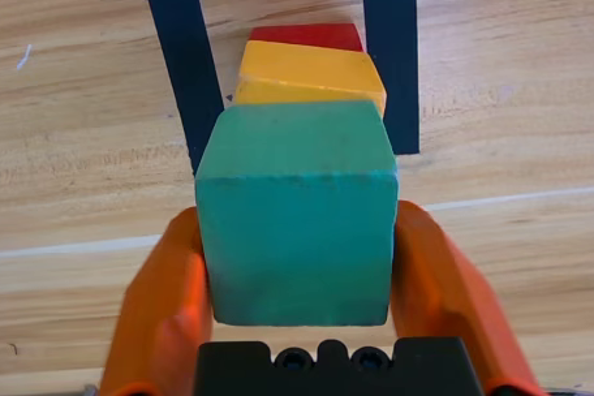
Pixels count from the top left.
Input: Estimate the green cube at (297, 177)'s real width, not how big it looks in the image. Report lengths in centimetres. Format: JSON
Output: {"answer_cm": 4.0}
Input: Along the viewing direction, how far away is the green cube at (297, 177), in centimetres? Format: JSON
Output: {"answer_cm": 10.0}
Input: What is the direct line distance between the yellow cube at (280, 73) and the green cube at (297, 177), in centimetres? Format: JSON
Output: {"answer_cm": 5.5}
